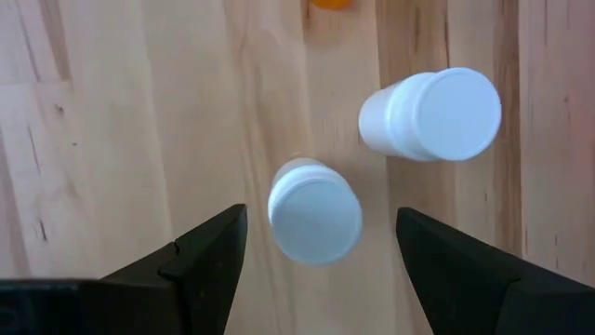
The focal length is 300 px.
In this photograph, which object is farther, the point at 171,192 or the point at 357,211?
the point at 171,192

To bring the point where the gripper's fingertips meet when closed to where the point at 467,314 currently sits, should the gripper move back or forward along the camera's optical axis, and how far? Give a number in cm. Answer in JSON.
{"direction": "back", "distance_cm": 4.1}

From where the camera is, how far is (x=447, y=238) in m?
0.078

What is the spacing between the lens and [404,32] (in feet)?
0.583

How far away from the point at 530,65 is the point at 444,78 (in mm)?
118

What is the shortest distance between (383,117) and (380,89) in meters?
0.051

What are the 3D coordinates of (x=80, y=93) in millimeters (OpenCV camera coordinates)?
(-126, -44, 172)

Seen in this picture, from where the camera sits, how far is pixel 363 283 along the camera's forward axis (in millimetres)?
192

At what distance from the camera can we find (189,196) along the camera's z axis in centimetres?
18.1

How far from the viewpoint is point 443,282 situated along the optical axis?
0.077 metres

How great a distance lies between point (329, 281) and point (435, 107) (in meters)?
0.127

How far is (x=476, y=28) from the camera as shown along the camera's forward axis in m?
0.180

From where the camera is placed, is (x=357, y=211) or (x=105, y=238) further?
(x=105, y=238)

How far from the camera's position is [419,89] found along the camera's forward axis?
4.45 inches

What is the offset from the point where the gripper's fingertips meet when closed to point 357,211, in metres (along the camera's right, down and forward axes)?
(0.012, -0.003, 0.005)

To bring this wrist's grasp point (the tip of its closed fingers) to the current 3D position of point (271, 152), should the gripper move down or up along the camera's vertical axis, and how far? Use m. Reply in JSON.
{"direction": "up", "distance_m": 0.030}

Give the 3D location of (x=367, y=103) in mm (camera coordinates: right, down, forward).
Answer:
(38, -37, 170)

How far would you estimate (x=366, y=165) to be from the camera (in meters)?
0.185

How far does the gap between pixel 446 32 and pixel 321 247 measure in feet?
0.499

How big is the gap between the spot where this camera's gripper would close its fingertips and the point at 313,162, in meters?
0.075

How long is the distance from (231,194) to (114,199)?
69mm

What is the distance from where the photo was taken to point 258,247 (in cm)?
18.6

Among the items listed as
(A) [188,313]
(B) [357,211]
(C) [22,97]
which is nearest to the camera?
(A) [188,313]

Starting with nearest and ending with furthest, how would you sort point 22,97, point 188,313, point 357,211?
1. point 188,313
2. point 357,211
3. point 22,97

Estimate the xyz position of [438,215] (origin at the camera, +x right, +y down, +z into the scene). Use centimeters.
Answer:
(8.8, 2.9, 19.1)

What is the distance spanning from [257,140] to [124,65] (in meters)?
0.087
